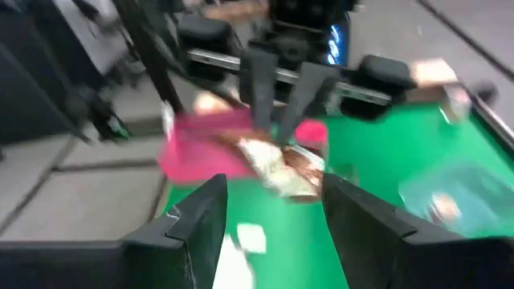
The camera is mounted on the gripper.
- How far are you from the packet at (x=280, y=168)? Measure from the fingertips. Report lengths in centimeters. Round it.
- 5cm.
